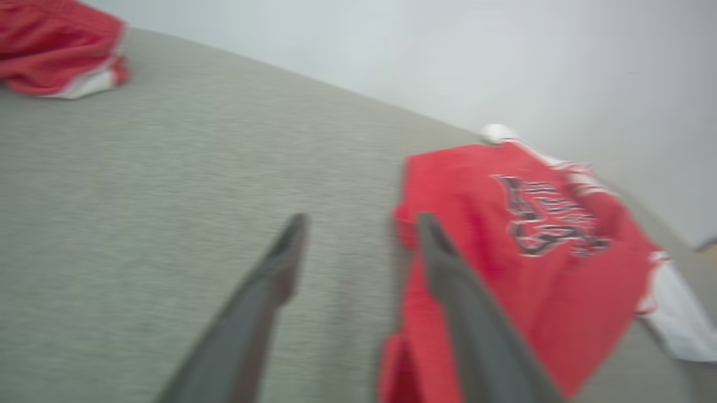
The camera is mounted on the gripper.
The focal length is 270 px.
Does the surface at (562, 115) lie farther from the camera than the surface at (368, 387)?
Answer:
Yes.
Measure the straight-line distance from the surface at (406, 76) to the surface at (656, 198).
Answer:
883 millimetres.
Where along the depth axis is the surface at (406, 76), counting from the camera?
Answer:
565 millimetres.
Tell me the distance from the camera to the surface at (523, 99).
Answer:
599 millimetres.
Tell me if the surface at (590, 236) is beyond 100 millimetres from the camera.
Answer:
Yes.
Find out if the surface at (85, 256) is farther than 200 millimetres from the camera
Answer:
No.
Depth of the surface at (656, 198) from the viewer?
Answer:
789 millimetres.
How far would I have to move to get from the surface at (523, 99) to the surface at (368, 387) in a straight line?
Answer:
684 millimetres.
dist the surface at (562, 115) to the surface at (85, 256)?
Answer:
830 millimetres.
